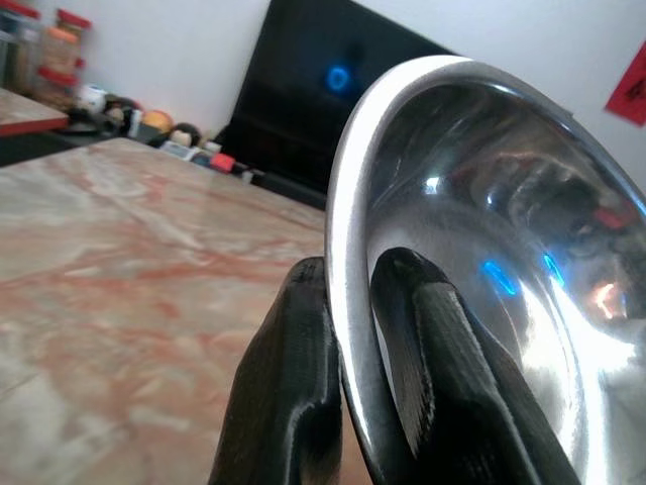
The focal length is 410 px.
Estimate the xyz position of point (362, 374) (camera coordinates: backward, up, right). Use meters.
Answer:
(-0.066, -0.020, 0.006)

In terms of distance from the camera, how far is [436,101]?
0.391ft

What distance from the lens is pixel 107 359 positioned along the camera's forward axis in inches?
11.43

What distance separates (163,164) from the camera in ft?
2.586

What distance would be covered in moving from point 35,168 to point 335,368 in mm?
611

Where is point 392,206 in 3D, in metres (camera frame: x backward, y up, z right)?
(-0.137, 0.013, 0.021)

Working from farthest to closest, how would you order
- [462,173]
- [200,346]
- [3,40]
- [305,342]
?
[3,40] > [200,346] > [462,173] > [305,342]

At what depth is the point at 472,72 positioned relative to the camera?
119 millimetres

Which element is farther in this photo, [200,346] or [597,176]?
[200,346]

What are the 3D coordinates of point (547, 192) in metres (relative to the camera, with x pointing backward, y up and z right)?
(-0.165, 0.022, 0.088)

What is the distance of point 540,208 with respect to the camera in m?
0.168

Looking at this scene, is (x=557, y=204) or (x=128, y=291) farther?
(x=128, y=291)

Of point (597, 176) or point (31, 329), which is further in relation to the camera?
point (31, 329)

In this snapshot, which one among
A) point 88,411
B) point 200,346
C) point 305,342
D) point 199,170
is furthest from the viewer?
point 199,170

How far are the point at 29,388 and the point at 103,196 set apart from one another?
1.112 ft

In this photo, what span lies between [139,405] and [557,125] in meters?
0.278

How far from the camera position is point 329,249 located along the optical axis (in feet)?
0.245

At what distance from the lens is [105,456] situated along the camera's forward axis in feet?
0.749

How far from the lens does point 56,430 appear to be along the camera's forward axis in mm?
231

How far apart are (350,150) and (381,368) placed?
0.144 feet

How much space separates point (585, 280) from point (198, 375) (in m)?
0.262

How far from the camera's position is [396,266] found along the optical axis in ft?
0.285

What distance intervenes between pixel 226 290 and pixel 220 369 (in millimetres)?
127
